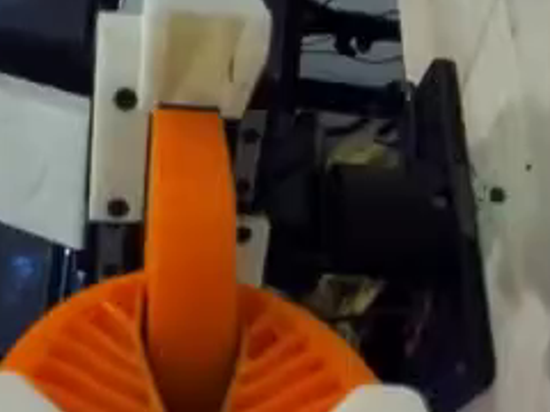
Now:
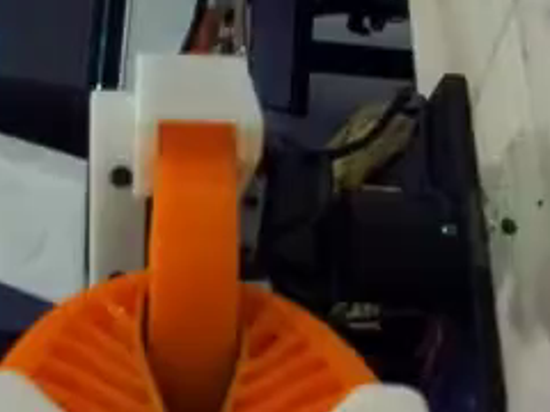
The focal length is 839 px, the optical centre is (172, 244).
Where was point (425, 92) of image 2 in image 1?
[414, 78]
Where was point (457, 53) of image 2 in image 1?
[446, 38]
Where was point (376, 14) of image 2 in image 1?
[363, 36]
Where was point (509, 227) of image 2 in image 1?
[498, 197]
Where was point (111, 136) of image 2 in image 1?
[117, 59]
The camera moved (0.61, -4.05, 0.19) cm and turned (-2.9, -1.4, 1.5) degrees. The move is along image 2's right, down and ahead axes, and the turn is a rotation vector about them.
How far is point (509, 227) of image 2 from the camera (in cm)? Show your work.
Same point in image 1: (498, 197)
Lens distortion: small
Corrected for the turn = (498, 197) rotated by (2.9, 1.4, -1.5) degrees = (521, 145)
Disparity in y = 145 - 227 = -82 px
Pixels from centre = 145 - 244 = -99 px
Depth = (focal length * move down - pixels from centre * move ahead) / disparity = (839 * (-4.05) - (-99) * 0.19) / (-82) = (-3397.95 - (-18.81)) / (-82) = -3379.14 / (-82) = 41.2 cm
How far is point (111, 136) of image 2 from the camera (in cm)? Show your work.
Same point in image 1: (117, 59)
Lens distortion: small
Corrected for the turn = (117, 59) rotated by (2.9, 1.4, -1.5) degrees = (132, 15)
Disparity in y = 15 - 136 = -121 px
Pixels from centre = 15 - 244 = -229 px
Depth = (focal length * move down - pixels from centre * move ahead) / disparity = (839 * (-4.05) - (-229) * 0.19) / (-121) = (-3397.95 - (-43.51)) / (-121) = -3354.44 / (-121) = 27.7 cm
